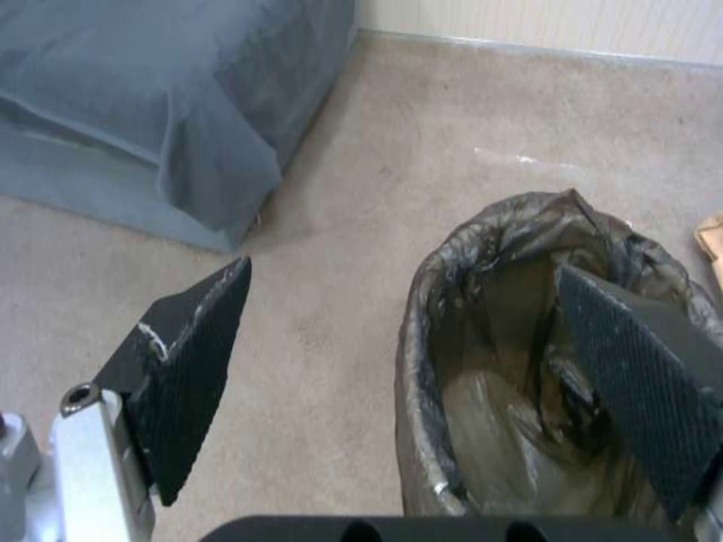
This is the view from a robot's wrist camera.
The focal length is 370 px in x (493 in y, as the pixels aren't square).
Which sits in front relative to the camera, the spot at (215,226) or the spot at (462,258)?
spot at (462,258)

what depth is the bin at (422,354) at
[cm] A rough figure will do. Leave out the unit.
27

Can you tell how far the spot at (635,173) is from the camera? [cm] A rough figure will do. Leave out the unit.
76

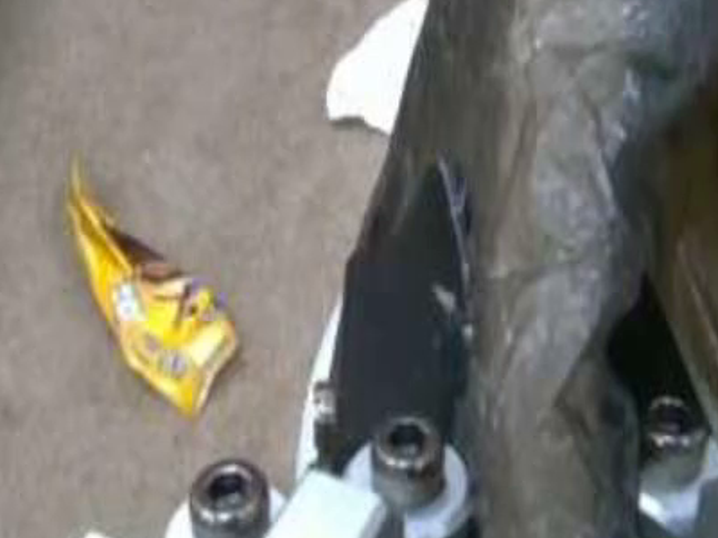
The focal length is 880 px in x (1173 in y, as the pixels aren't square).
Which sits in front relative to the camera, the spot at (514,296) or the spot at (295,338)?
spot at (514,296)

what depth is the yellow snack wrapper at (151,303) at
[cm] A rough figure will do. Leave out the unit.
63

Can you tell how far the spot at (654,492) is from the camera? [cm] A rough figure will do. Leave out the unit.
10

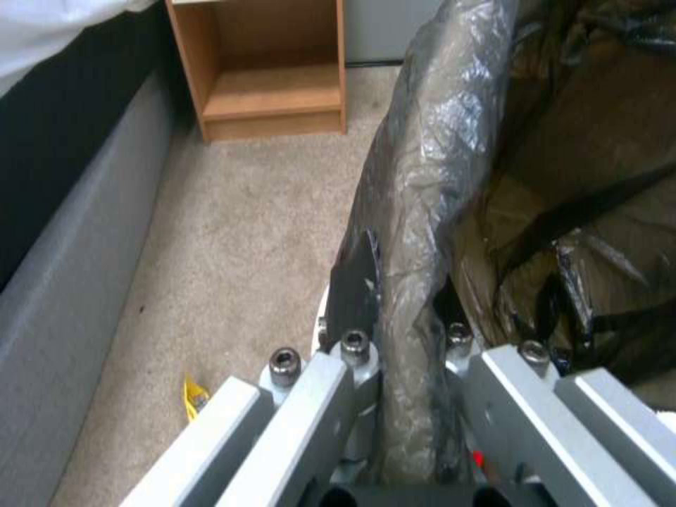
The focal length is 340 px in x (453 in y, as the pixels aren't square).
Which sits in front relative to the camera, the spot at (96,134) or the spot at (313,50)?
spot at (96,134)

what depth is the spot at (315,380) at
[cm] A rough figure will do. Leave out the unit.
8

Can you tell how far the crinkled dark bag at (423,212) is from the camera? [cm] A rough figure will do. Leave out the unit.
10

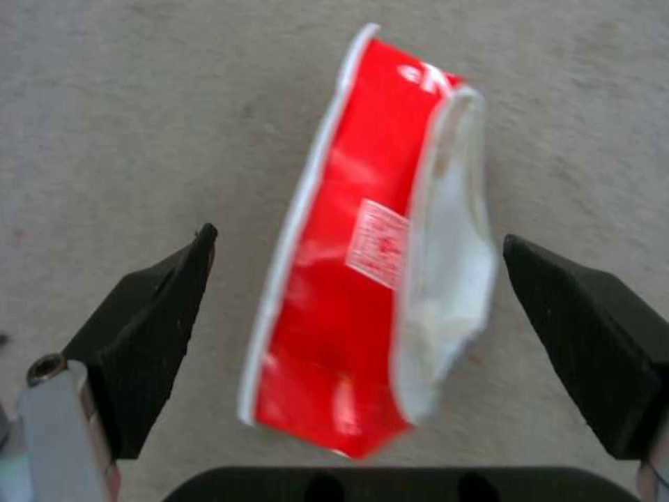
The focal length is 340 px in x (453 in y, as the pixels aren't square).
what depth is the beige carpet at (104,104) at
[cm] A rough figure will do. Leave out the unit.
18

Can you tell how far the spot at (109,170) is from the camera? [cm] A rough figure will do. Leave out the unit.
17

